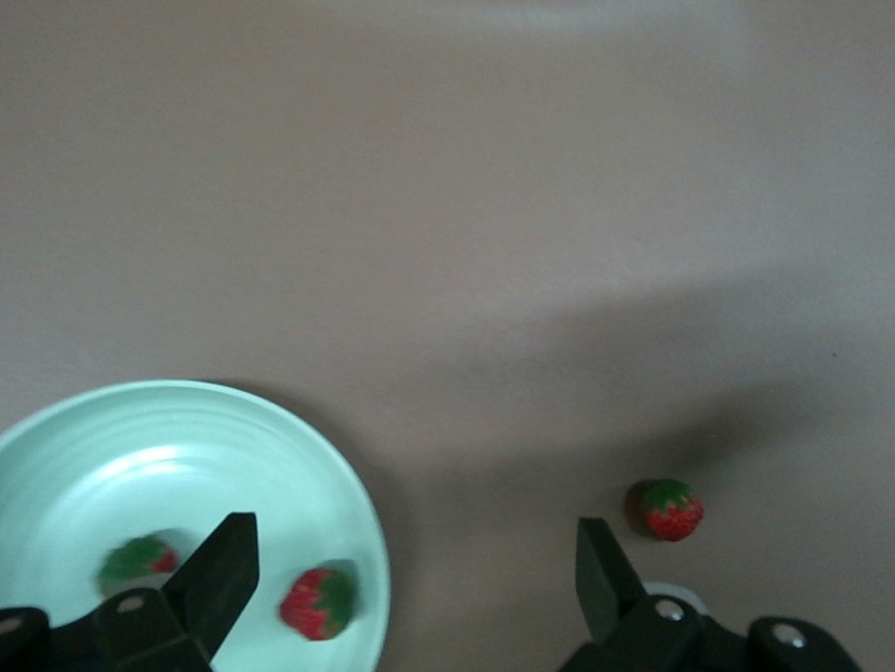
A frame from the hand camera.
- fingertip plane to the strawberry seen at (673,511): 11.9cm.
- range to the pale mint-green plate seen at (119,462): 25.6cm.
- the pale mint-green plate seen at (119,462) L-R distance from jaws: Left 14.8cm.
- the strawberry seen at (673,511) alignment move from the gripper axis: Right 12.7cm, down 3.8cm.
